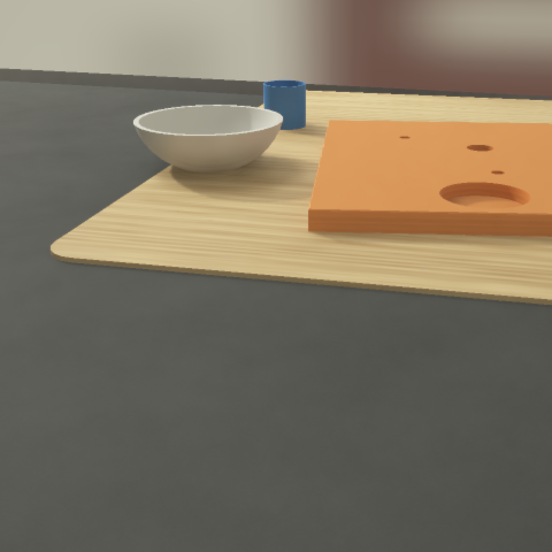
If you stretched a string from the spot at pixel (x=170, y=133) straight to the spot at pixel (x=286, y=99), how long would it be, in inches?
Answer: 5.9
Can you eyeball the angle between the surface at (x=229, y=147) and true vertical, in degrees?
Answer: 28
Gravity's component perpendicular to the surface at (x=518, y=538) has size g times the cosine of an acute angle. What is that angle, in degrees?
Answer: 0
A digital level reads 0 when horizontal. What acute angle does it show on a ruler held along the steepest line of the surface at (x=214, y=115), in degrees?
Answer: 67
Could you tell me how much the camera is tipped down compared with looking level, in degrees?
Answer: 23
